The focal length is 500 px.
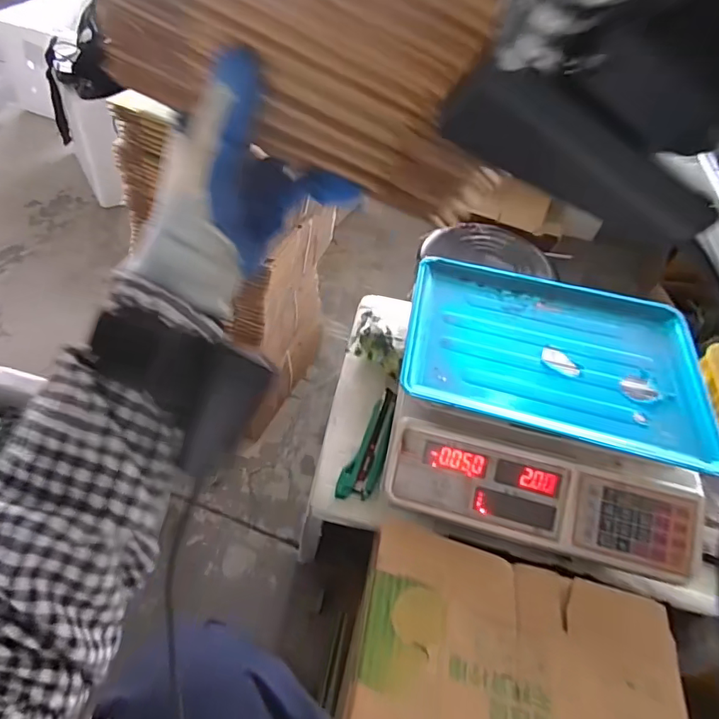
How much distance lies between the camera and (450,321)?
2.183 feet

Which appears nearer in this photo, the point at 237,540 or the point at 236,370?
the point at 236,370

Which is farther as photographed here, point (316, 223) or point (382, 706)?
point (316, 223)

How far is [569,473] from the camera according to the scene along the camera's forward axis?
1.962ft

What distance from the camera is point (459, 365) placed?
63.0 centimetres

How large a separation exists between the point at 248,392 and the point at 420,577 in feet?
1.157

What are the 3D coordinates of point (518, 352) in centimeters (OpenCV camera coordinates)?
(19.4, -1.3, 65.8)

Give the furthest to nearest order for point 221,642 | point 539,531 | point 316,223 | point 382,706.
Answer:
point 316,223
point 539,531
point 382,706
point 221,642

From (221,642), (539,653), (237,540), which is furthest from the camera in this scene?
(237,540)

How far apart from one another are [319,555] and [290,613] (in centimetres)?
9.2

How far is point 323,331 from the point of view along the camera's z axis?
109.0 cm

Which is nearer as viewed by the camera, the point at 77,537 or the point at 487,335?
the point at 77,537

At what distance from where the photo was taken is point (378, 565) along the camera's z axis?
0.533 m

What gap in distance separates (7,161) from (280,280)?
4.375ft

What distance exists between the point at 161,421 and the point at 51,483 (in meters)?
0.057

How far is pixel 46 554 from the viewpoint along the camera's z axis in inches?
8.56

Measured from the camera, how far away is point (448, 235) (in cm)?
116.9

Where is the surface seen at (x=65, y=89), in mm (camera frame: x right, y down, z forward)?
(-781, -720, 1166)

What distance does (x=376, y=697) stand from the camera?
465 mm

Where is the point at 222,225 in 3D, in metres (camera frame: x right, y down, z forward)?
(-0.074, -0.073, 0.258)

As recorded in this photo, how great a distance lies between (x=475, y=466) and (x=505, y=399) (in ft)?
0.279

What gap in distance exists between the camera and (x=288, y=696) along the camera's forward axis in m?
0.404

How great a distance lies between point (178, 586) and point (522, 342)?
63.5cm
